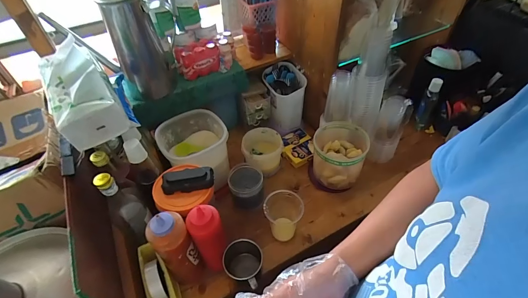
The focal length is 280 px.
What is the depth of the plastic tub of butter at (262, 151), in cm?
82.9
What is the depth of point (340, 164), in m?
0.723
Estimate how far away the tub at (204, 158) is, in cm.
75.1
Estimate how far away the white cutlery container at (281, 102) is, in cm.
92.1
